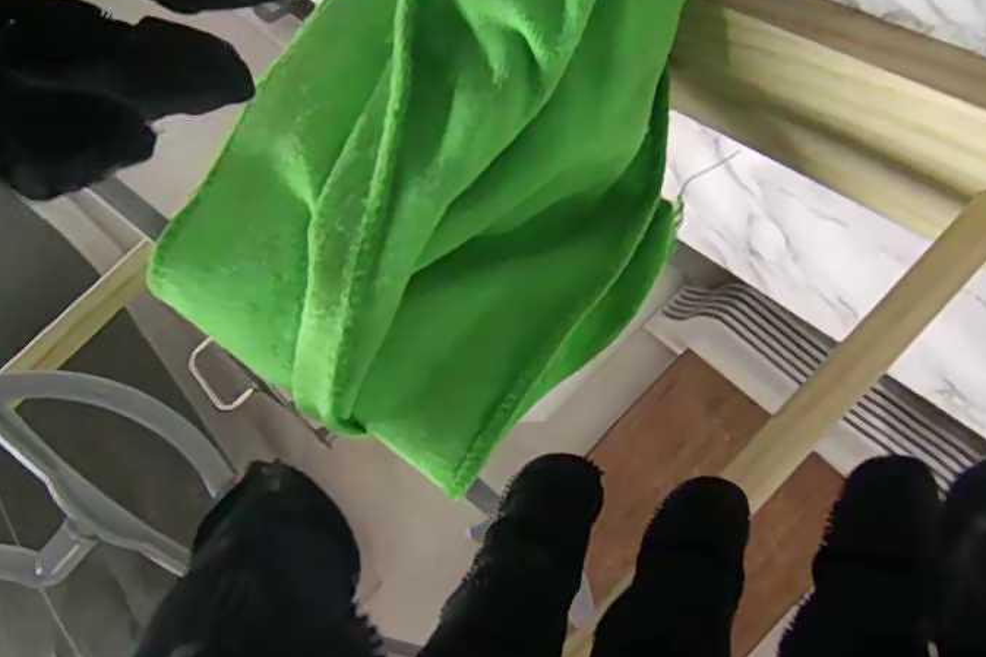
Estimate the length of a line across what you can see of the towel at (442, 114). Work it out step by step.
True size ≈ 14.8 cm
Edges: (300, 30), (669, 249)
Size in the image = √((669 - 300)² + (249 - 30)²) = 429 px
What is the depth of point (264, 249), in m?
0.266
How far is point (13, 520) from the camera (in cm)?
65.5
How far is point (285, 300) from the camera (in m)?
0.267
